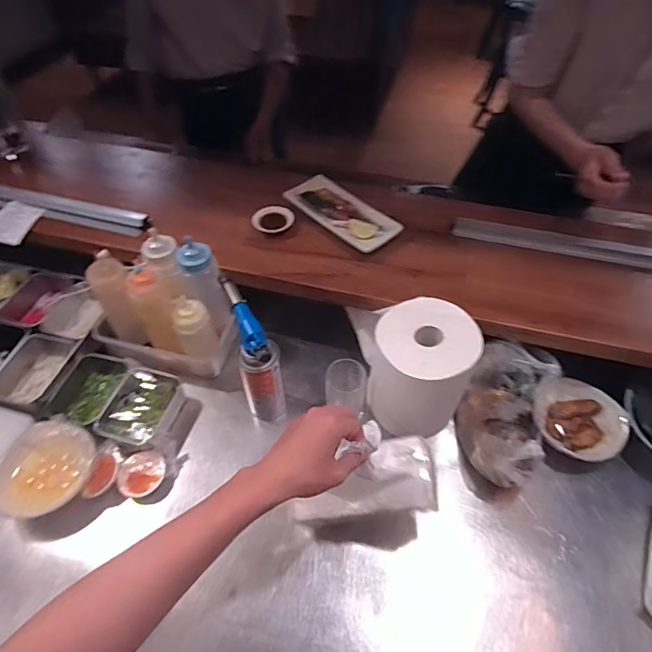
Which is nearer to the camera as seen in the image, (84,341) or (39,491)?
(39,491)

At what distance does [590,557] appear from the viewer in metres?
0.682

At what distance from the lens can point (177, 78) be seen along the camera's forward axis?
143.5 centimetres

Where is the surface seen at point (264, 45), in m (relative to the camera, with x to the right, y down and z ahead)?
(-0.191, -0.872, 1.397)

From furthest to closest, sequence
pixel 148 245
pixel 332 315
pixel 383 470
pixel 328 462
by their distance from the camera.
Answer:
pixel 332 315
pixel 148 245
pixel 383 470
pixel 328 462

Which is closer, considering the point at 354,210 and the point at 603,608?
the point at 603,608

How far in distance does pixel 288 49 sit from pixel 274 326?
985 millimetres

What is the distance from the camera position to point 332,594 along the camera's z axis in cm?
64.6

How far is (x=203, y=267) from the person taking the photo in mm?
764

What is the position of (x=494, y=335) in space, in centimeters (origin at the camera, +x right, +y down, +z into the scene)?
(29.0, 1.6, 77.3)

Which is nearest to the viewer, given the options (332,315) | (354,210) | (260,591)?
(260,591)

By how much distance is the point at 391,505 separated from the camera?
60.8cm

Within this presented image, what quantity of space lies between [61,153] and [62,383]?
0.691 metres

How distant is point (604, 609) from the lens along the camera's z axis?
63.8 cm

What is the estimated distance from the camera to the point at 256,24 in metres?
1.358

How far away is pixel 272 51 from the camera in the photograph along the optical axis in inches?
55.47

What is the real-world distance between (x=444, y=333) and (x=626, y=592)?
17.78 inches

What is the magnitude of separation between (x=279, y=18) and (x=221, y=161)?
1.499 ft

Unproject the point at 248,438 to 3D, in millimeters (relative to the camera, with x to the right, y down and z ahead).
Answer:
(-147, 214, 854)

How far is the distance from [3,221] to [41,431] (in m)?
0.443

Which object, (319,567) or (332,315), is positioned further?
(332,315)

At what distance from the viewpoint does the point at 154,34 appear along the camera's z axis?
137.0 centimetres

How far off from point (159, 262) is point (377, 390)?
0.449 meters
